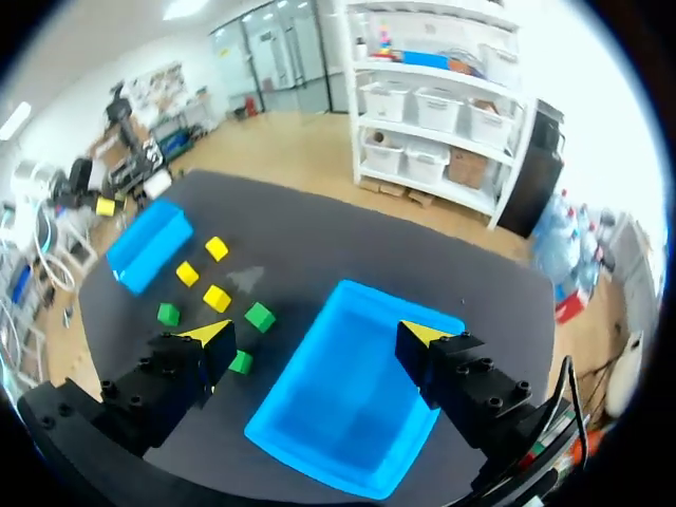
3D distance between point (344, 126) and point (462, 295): 9.4ft
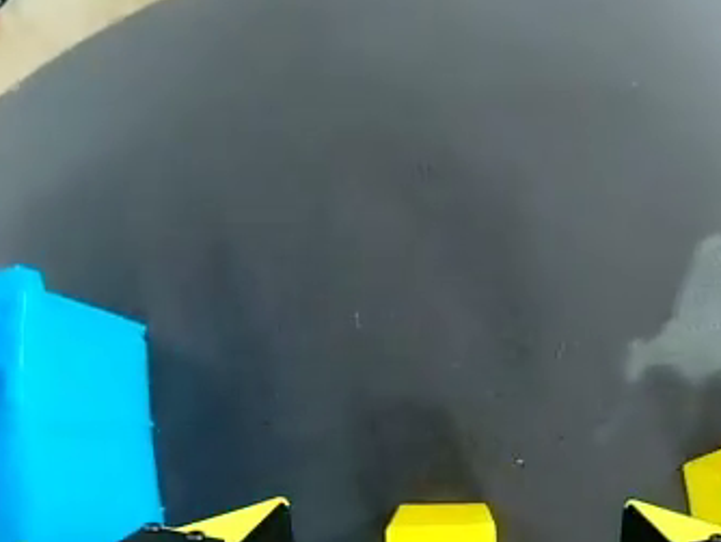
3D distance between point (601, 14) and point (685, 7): 0.2ft
